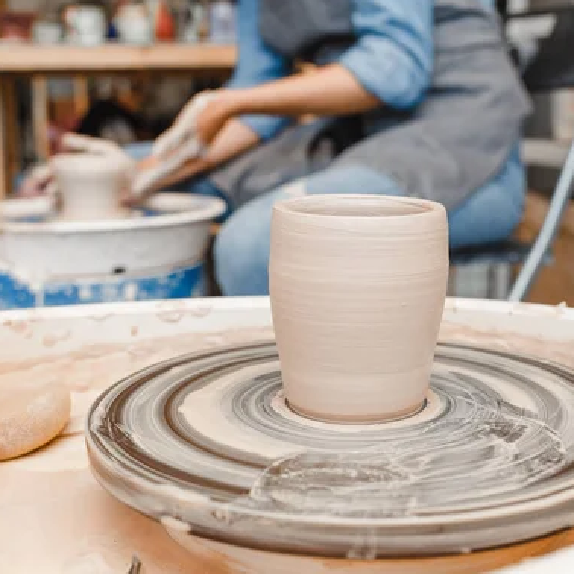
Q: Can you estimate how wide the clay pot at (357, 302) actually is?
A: I'd estimate 9.3 centimeters.
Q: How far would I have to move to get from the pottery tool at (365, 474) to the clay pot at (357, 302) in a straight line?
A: About 9.8 centimeters, straight-line.
